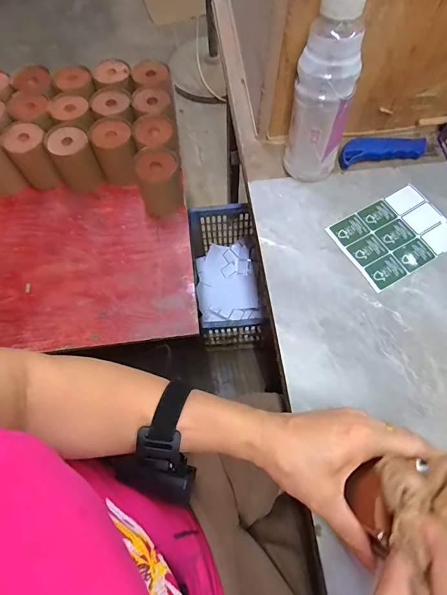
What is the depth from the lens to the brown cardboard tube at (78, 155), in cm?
76.3
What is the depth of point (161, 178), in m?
0.701
